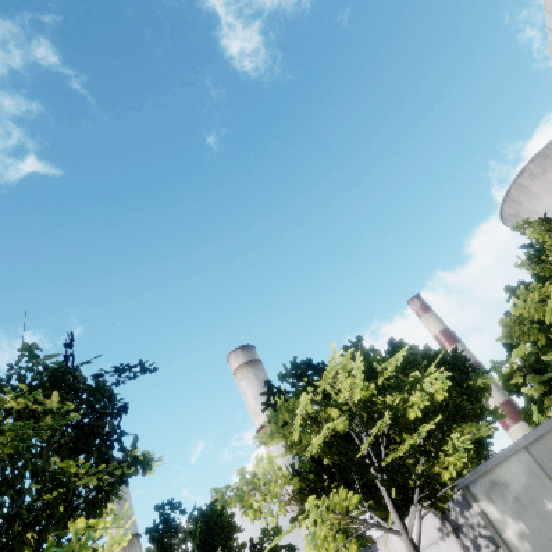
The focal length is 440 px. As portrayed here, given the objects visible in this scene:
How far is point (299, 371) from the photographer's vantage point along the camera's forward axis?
38.5 feet

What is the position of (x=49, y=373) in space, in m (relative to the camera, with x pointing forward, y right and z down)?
(8.93, -4.44, 1.88)

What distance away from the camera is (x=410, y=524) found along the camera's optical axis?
35.5ft

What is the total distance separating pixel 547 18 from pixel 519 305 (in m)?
8.48

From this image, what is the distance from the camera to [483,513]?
35.1 feet

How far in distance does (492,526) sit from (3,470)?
34.5ft

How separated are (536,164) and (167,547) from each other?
83.7 metres

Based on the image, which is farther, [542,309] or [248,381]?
[248,381]

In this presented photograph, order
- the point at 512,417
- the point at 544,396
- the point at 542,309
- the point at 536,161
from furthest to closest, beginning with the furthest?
the point at 536,161
the point at 512,417
the point at 544,396
the point at 542,309

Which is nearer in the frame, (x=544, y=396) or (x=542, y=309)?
(x=542, y=309)

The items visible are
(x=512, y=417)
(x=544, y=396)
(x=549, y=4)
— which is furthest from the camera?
(x=512, y=417)

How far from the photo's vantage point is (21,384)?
27.7 ft

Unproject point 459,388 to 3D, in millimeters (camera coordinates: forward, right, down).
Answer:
(11846, 4878, 2948)

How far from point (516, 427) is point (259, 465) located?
69.9 m

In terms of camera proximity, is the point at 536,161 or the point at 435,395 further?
the point at 536,161

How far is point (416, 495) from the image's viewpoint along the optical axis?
35.5ft

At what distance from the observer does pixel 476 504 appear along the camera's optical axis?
1083 cm

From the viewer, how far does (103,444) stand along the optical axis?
31.5ft

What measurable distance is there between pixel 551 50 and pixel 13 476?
15804 mm

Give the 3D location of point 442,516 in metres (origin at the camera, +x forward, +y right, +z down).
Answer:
(14.34, 5.30, 7.56)

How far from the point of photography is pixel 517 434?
6829 centimetres

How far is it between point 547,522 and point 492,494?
1.14 m

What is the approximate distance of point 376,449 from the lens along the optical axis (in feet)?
51.5
